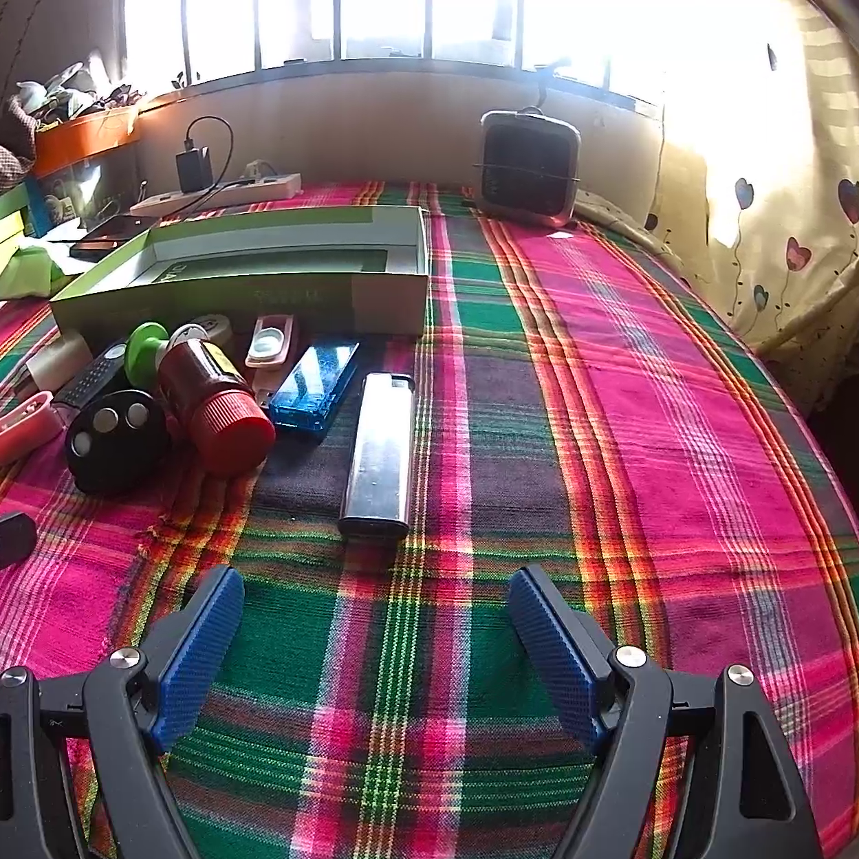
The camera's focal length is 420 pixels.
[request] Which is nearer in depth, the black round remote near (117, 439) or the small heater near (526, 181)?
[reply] the black round remote
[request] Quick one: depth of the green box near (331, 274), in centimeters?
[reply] 19.3cm
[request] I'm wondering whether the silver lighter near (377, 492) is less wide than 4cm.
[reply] yes
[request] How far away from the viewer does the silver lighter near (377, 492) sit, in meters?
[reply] 0.135m
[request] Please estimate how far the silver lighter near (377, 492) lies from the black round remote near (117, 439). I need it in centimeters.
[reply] 10.1cm
